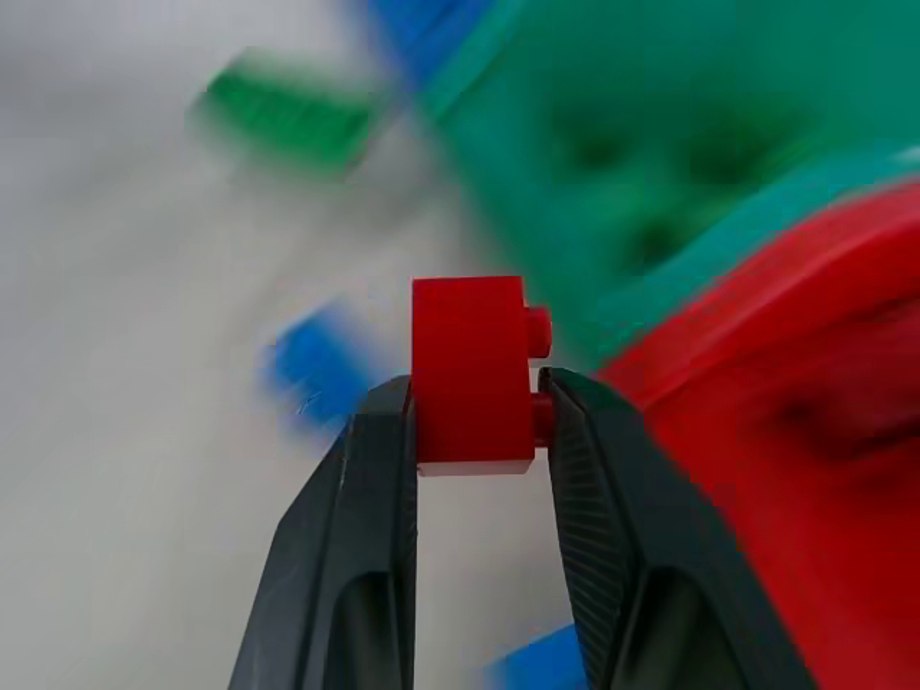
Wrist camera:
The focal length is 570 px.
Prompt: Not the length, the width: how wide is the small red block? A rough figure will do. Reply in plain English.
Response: My estimate is 2 cm.

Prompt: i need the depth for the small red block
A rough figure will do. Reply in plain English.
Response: It's roughly 9 cm from the lens.

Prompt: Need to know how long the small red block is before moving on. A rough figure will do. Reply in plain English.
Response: Looks like 3 cm.

